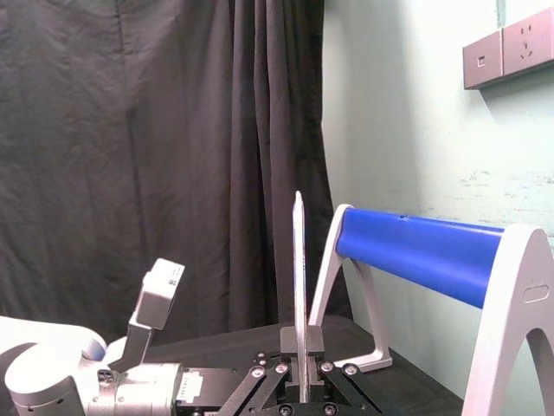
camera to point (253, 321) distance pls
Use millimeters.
1064 mm
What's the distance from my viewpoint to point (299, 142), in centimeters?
98.6 cm
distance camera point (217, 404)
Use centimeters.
31.5 cm
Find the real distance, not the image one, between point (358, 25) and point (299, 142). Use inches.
17.5 in
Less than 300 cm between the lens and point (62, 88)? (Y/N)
Y
